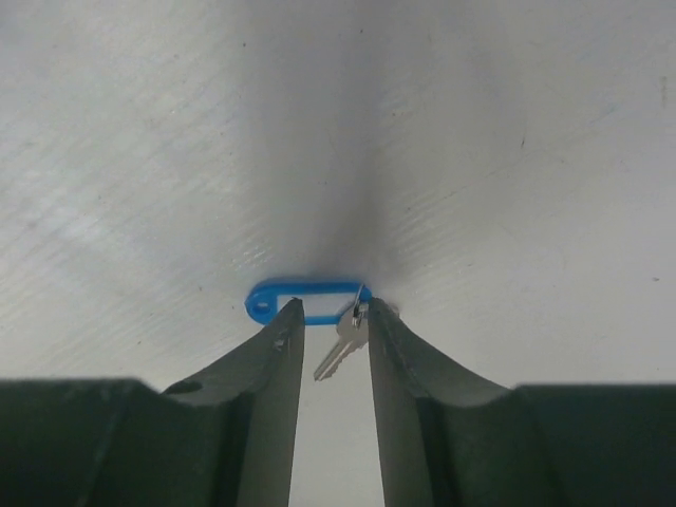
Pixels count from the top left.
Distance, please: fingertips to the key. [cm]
About 3.2 cm
